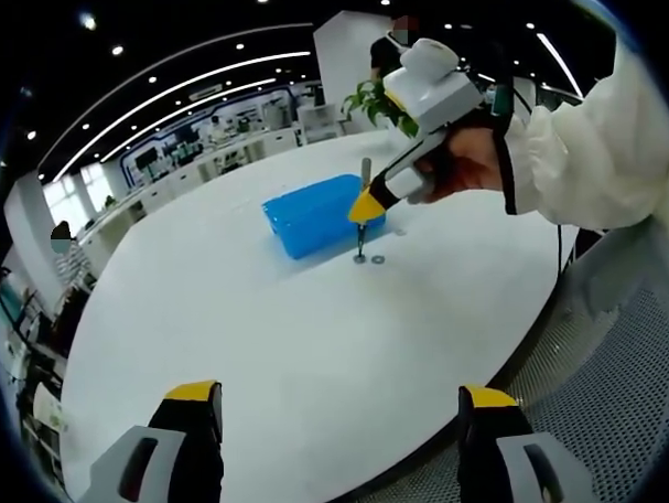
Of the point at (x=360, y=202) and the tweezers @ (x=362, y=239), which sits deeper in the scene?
the tweezers @ (x=362, y=239)

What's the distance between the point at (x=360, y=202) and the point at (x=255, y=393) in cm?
20.4 centimeters

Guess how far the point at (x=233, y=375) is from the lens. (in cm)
18.4 centimeters

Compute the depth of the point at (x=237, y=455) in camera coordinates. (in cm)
12.0 centimeters

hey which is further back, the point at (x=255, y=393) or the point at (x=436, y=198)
the point at (x=436, y=198)

